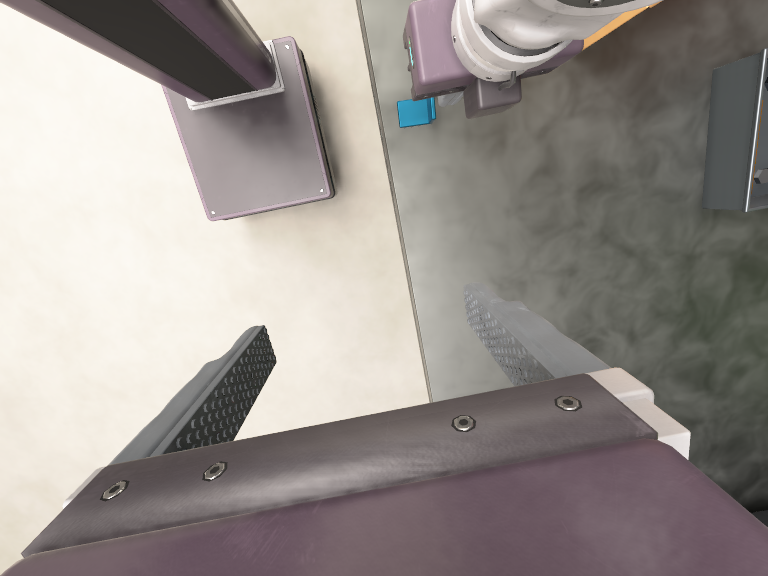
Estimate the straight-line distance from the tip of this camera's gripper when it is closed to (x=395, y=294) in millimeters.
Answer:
1178

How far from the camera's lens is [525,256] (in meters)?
0.490

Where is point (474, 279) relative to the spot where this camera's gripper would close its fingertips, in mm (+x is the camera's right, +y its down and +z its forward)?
(146, -33, 312)

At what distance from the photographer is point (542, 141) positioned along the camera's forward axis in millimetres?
445

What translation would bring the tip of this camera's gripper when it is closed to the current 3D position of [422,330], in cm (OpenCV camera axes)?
(7.0, 4.7, 33.3)

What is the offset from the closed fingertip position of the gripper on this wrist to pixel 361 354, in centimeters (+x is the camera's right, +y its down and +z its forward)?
(-8.9, 27.0, 124.8)

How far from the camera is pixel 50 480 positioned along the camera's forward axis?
1.559 meters

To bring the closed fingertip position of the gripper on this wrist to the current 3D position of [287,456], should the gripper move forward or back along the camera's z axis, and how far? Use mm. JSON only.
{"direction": "back", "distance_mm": 119}

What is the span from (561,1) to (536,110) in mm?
359

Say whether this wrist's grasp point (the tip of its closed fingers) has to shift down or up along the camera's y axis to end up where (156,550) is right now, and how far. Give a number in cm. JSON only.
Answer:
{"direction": "down", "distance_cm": 2.0}

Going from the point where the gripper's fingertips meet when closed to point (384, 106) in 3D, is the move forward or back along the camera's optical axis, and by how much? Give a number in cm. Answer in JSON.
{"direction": "forward", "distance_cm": 24.2}

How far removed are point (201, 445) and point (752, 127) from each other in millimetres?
629

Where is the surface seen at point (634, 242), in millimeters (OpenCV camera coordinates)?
(374, -68, 490)

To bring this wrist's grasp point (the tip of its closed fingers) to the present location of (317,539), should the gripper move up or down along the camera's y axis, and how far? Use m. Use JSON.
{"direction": "down", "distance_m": 0.016}

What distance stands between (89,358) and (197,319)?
0.505 meters

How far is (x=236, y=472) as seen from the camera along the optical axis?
0.211 ft

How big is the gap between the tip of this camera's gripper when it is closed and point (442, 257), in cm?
32.3

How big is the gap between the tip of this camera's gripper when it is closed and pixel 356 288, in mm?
1167

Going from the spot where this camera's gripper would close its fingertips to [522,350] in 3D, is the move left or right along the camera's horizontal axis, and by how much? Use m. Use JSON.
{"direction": "right", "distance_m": 0.055}

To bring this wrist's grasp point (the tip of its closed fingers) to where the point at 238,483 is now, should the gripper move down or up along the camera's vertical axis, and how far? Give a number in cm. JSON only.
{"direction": "down", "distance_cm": 1.6}
